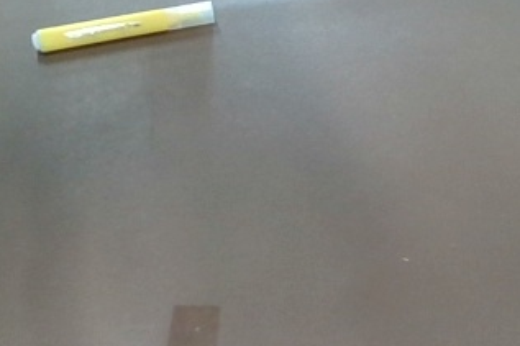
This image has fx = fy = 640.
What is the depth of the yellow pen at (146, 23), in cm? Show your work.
Physical span ≈ 13.6 cm
Opposite edges: (31, 43), (214, 12)
Span in pixels = √((214 − 31)² + (43 − 12)²) = 186 px
Depth = focal length × physical span / span in pixels = 640 × 13.6 / 186 = 46.8 cm
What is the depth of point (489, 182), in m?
0.36
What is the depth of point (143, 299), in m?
0.33
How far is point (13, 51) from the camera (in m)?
0.47
